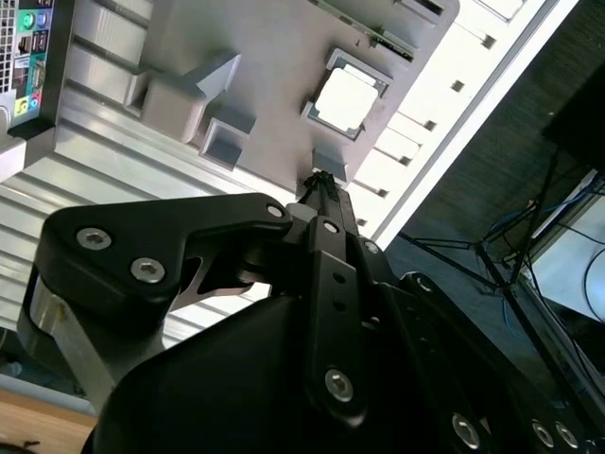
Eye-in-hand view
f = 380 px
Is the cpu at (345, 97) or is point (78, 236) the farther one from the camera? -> Depth comparison of the cpu at (345, 97) and point (78, 236): the farther is the cpu at (345, 97).
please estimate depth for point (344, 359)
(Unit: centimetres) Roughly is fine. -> The distance between the lens and point (344, 359) is 7 centimetres.
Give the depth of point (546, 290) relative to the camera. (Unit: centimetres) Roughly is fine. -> The camera is separated from point (546, 290) by 134 centimetres.
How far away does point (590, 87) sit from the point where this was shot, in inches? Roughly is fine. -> From the lens, point (590, 87) is about 42 inches away.
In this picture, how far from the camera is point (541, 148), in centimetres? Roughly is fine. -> From the viewpoint of this photo, point (541, 148) is 120 centimetres away.
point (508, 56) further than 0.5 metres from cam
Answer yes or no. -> no
